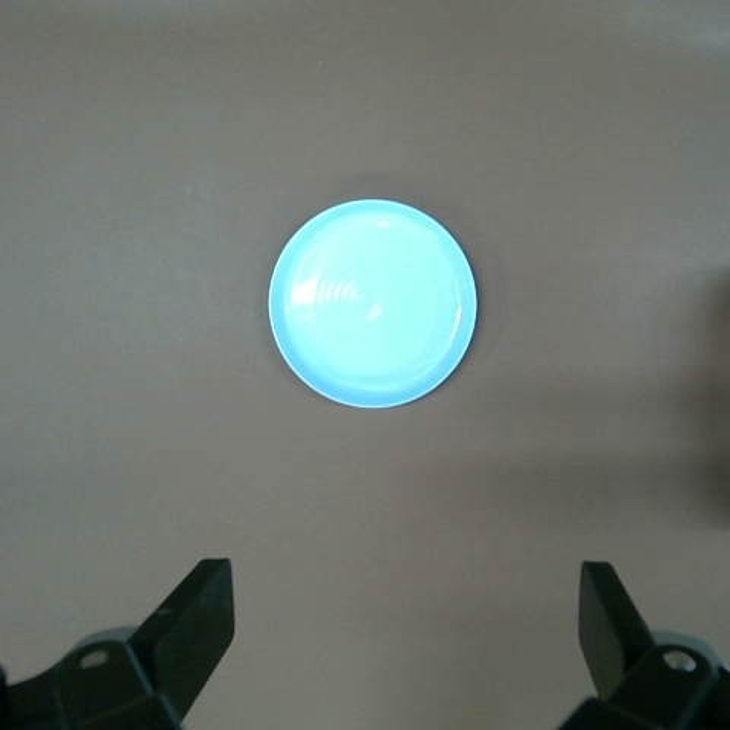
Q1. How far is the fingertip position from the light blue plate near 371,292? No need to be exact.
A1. 16 inches

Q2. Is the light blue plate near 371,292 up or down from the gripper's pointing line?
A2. up

